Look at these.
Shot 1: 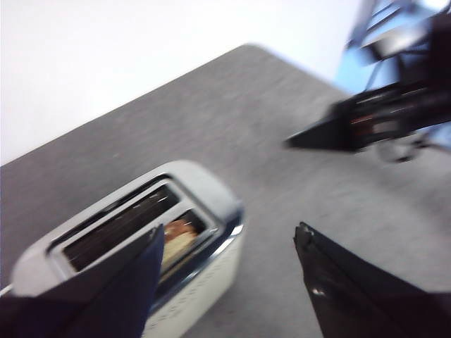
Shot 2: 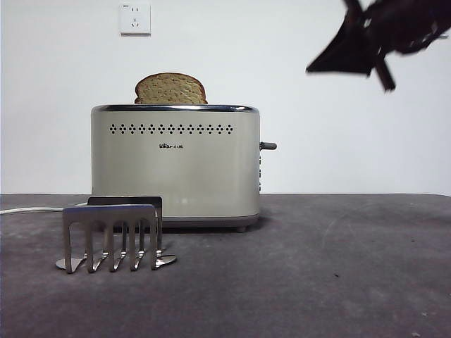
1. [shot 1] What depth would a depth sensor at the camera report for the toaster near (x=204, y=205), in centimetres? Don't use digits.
Forty-one centimetres
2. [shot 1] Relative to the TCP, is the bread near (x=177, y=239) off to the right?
Nope
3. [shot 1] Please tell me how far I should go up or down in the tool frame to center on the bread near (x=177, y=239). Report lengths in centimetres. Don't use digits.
Down thirteen centimetres
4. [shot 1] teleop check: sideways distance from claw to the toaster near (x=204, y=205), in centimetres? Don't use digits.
Left three centimetres
